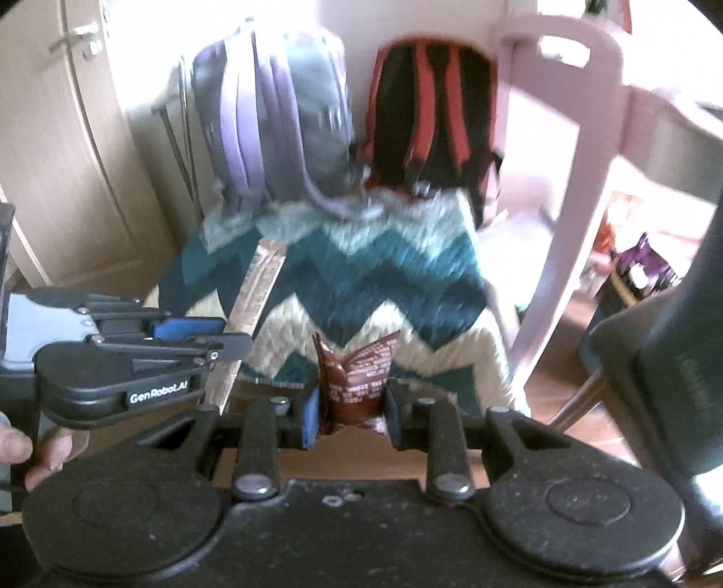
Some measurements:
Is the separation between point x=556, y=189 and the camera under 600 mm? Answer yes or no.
No.
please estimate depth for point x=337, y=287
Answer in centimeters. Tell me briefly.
Point x=337, y=287 is at a depth of 53.2 cm.
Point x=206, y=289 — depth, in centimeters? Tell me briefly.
The z-distance from the camera to point x=206, y=289 is 55.5 cm.
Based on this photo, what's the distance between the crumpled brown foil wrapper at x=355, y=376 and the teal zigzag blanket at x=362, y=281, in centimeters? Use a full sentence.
As the crow flies, the crumpled brown foil wrapper at x=355, y=376 to the teal zigzag blanket at x=362, y=281 is 42.0 cm.
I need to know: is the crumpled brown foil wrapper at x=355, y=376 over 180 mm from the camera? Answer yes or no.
No.
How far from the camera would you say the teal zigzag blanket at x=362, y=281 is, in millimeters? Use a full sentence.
Along the camera's viewing axis, the teal zigzag blanket at x=362, y=281 is 537 mm out.
